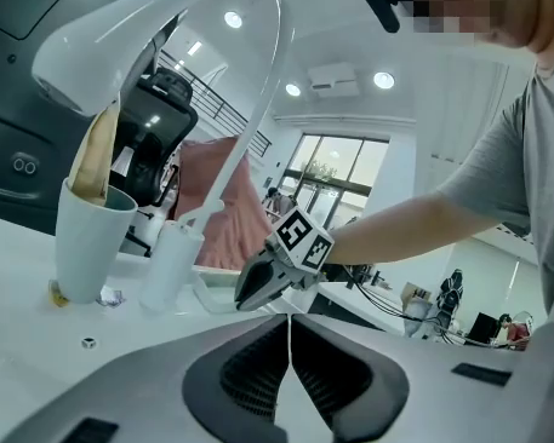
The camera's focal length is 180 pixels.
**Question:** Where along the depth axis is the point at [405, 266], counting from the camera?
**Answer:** 11.7 ft

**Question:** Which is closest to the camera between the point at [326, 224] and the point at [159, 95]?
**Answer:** the point at [159, 95]

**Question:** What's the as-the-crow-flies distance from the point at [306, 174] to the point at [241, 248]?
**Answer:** 19.3 ft

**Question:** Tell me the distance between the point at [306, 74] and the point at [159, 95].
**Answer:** 19.5 ft

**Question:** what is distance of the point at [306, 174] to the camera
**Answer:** 20.8 ft

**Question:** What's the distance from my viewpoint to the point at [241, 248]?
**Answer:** 2.8 ft

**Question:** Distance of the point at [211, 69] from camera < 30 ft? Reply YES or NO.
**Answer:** YES

